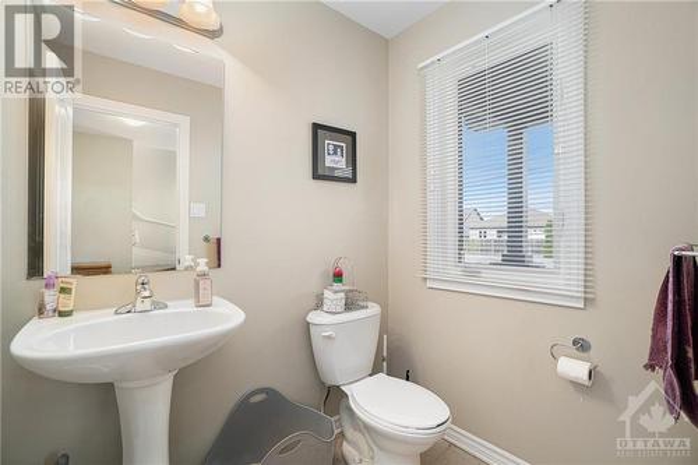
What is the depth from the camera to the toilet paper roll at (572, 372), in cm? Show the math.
Opposite edges: (556, 364), (593, 375)
Physical size across the view ≈ 15.5 cm
Size in pixels = √((593 - 556)² + (375 - 364)²) = 39 px
Focal length ≈ 320 px
Distance from the camera = focal length · physical size / size in pixels = 320 · 15.5 / 39 = 127.2 cm
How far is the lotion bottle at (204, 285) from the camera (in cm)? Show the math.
Opposite edges: (203, 258), (203, 307)
Physical size across the view ≈ 20.2 cm
Size in pixels = 307 - 258 = 49 px
Distance from the camera = focal length · physical size / size in pixels = 320 · 20.2 / 49 = 131.9 cm
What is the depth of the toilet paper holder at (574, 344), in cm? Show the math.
Opposite edges: (549, 351), (591, 343)
Physical size across the view ≈ 17.6 cm
Size in pixels = √((591 - 549)² + (351 - 343)²) = 43 px
Distance from the camera = focal length · physical size / size in pixels = 320 · 17.6 / 43 = 131.0 cm
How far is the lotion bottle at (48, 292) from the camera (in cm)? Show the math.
Opposite edges: (50, 271), (46, 317)
Physical size across the view ≈ 15.8 cm
Size in pixels = √((50 - 46)² + (317 - 271)²) = 46 px
Distance from the camera = focal length · physical size / size in pixels = 320 · 15.8 / 46 = 109.9 cm
